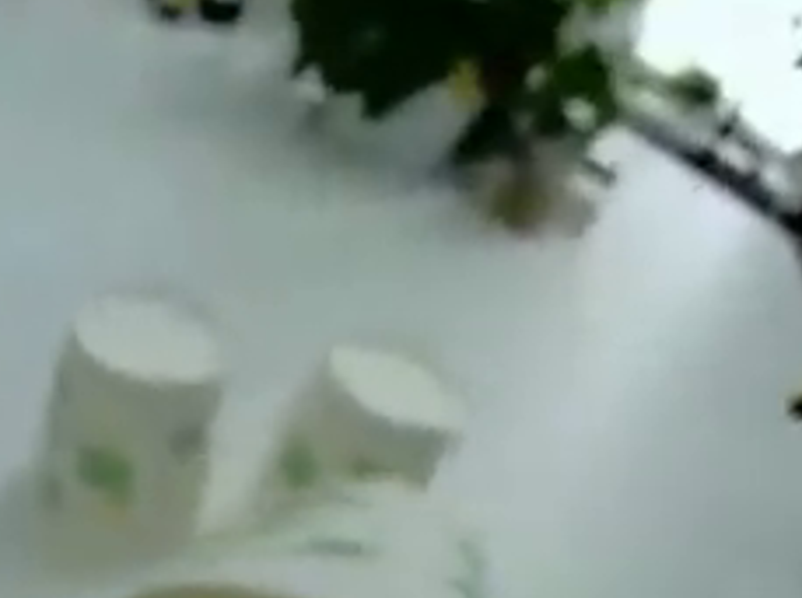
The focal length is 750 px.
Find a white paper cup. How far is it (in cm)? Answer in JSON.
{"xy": [372, 417], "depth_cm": 24.1}
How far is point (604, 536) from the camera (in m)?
0.395
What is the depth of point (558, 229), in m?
0.777
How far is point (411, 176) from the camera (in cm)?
72.1
